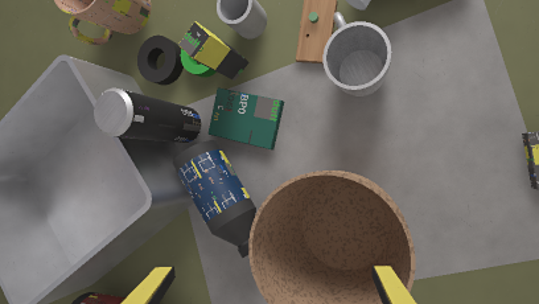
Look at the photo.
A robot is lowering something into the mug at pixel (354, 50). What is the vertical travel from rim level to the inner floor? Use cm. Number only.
6
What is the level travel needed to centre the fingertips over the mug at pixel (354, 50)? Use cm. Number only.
16
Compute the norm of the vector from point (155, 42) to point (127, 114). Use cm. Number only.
18
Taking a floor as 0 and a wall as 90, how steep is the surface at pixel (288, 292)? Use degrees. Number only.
88
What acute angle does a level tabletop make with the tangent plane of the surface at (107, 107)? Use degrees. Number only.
0
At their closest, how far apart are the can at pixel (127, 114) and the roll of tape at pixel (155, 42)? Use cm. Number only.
4
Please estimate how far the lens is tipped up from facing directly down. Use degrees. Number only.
21
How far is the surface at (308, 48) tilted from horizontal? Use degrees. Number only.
0
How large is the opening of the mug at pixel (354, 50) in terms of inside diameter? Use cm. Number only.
6
